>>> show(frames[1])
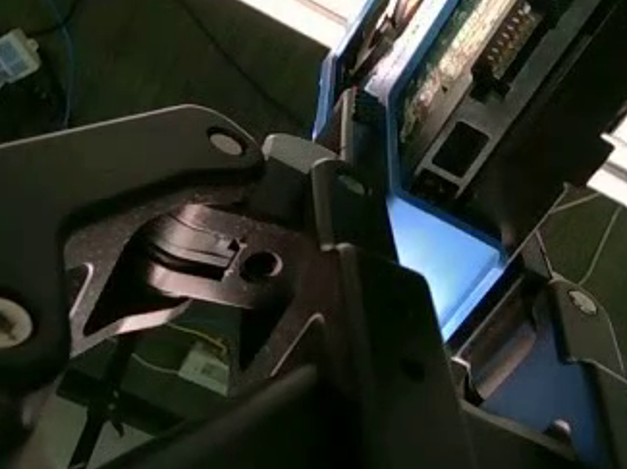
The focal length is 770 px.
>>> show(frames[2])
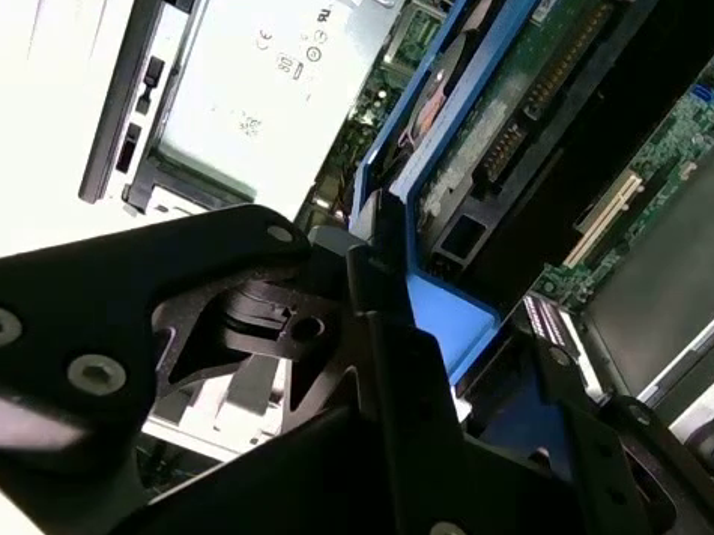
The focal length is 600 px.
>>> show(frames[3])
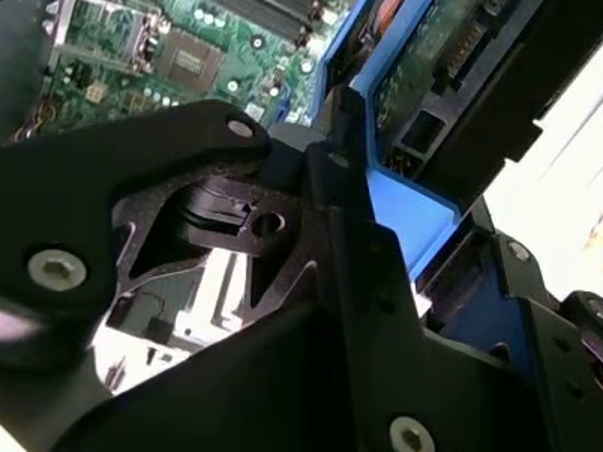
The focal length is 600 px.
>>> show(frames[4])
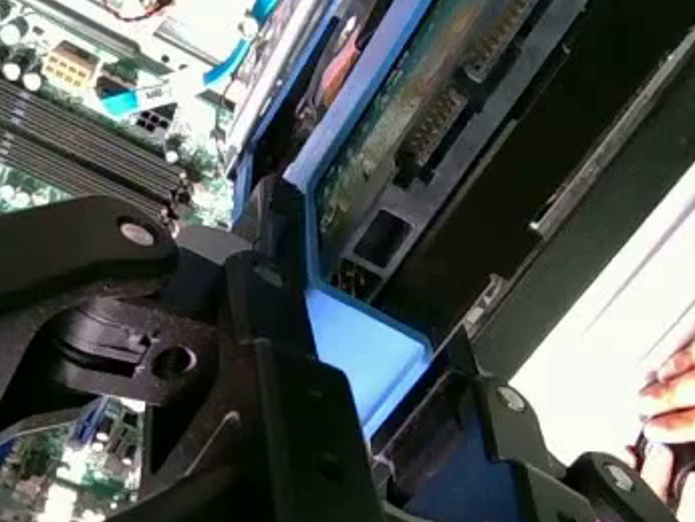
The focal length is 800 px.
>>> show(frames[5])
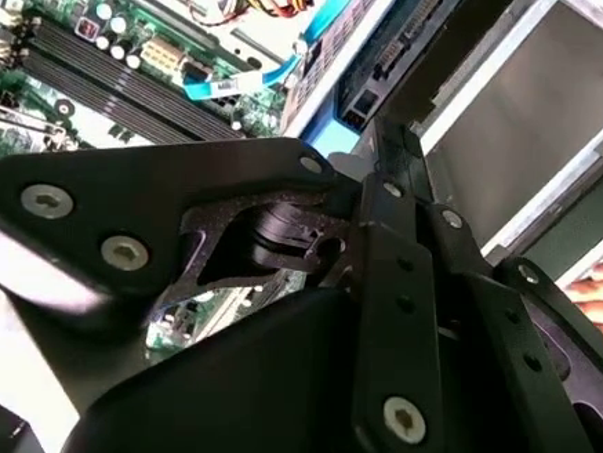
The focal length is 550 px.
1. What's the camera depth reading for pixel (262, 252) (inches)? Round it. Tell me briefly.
That's 4 inches.
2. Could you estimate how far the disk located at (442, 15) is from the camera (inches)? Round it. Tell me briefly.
Somewhere near 6 inches.
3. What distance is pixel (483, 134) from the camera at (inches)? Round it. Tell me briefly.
I'd say 11 inches.
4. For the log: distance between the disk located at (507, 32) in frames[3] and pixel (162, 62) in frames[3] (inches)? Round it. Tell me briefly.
Straight line: 14 inches.
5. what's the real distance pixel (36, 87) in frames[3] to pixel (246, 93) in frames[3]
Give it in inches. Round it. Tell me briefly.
Somewhere around 6 inches.
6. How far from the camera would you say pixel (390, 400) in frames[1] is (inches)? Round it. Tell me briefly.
The camera is 3 inches from pixel (390, 400) in frames[1].
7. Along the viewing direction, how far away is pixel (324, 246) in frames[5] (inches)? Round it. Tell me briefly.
5 inches.
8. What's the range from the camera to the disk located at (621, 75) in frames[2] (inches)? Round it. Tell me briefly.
That's 4 inches.
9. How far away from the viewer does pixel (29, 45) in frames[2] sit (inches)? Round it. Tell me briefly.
Roughly 17 inches from the viewpoint.
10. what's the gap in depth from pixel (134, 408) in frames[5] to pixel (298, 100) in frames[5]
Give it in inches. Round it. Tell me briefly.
Around 6 inches, I think.
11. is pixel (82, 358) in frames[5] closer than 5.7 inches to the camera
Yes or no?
Yes
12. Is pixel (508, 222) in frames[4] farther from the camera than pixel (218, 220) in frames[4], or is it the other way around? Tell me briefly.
The more distant is pixel (218, 220) in frames[4].
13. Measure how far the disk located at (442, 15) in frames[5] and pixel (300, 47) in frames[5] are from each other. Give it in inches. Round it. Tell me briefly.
I'd say 4 inches.
